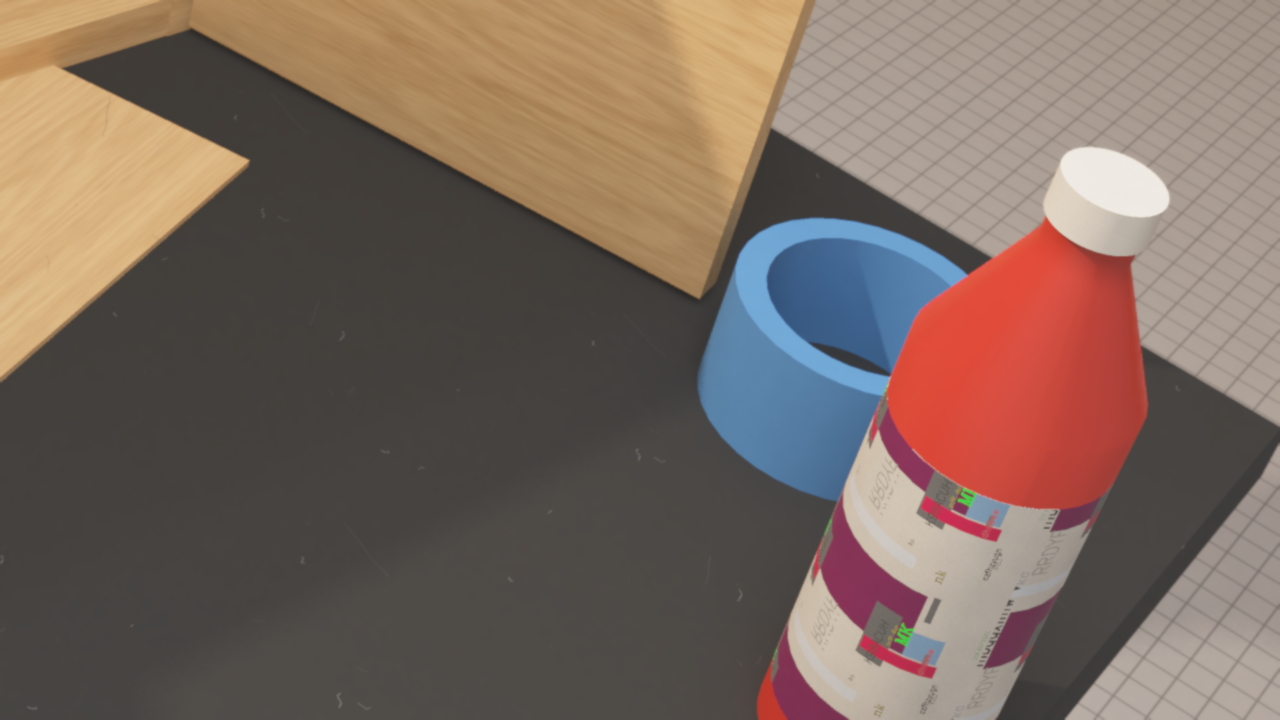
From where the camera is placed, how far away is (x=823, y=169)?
3.538ft

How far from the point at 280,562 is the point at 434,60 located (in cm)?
23.9

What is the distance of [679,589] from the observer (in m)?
0.863

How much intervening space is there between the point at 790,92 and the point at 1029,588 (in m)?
2.177

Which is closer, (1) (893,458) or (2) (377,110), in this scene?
(1) (893,458)

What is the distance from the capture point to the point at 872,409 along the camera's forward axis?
0.894 meters

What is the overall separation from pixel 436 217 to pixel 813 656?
0.268m

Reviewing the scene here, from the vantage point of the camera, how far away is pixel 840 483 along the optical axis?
0.914 metres

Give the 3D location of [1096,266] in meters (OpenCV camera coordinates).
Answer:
(0.120, -0.025, 0.708)

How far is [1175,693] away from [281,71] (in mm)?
1470

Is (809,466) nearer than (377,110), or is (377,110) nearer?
(809,466)

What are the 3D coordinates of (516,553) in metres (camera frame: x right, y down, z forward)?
(-0.039, 0.061, 0.856)

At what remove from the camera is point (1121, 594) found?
920 mm

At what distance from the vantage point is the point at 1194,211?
9.628ft

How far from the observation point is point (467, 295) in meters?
0.953

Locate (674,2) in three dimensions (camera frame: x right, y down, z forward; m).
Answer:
(0.012, -0.123, 0.929)

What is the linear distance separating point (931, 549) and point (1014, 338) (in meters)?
0.068

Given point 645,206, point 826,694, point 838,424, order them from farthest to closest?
point 645,206 → point 838,424 → point 826,694

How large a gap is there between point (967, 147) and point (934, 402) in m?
2.214

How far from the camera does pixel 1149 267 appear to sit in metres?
2.823

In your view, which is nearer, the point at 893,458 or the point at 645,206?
the point at 893,458

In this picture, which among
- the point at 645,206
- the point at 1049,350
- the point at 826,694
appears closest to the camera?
the point at 1049,350

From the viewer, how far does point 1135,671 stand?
91.18 inches
